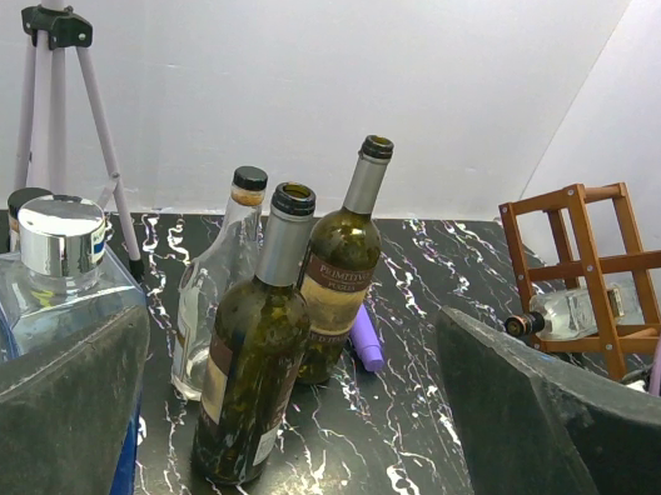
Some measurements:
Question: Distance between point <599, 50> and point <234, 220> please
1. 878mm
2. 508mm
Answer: 1.

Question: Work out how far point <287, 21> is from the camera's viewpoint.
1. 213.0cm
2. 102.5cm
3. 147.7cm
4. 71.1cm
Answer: 4.

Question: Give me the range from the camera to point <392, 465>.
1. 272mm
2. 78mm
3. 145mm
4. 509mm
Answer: 4.

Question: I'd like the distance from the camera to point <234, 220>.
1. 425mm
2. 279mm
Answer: 1.

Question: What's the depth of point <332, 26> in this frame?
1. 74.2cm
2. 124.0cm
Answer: 1.

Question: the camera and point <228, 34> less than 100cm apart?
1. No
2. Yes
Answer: 2.

